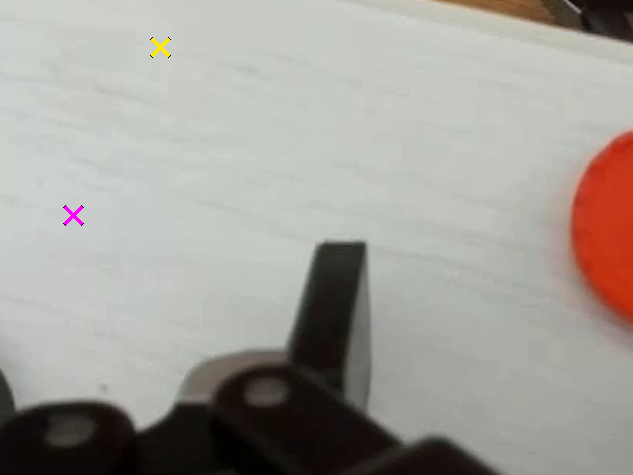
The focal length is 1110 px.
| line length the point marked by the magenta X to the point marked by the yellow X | 3.0 centimetres |
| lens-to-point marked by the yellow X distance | 18.4 centimetres |
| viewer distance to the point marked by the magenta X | 18.0 centimetres |
